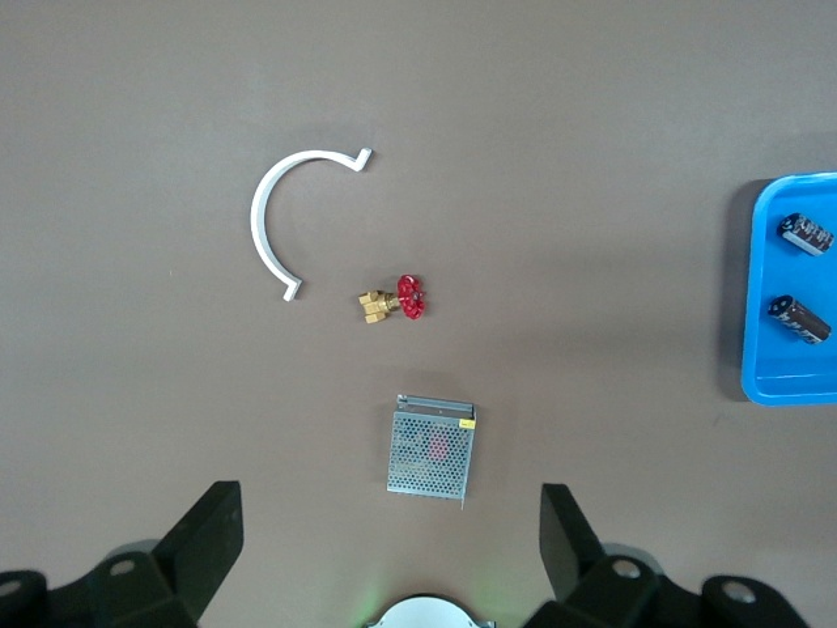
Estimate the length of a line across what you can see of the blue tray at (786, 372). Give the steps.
True size ~ 26.3 cm
Opposite edges: (789, 175), (789, 404)
Apparent size = 404 - 175 = 229 px
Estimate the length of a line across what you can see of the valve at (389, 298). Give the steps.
True size ~ 7.5 cm
Opposite edges: (360, 301), (422, 295)
Apparent size = sqrt((422 - 360)**2 + (301 - 295)**2) = 62 px
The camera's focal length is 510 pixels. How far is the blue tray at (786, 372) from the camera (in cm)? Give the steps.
Distance from the camera = focal length * true size / apparent size = 510 * 26.3 / 229 = 58.6 cm
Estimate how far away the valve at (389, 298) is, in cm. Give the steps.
Distance from the camera = focal length * true size / apparent size = 510 * 7.5 / 62 = 61.7 cm
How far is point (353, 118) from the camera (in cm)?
57.3
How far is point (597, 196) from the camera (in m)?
0.58
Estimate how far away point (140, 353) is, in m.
0.65
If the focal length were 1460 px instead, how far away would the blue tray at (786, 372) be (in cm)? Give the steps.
Distance from the camera = focal length * true size / apparent size = 1460 * 26.3 / 229 = 167.7 cm
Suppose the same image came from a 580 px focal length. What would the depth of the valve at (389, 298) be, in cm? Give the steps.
Distance from the camera = focal length * true size / apparent size = 580 * 7.5 / 62 = 70.2 cm
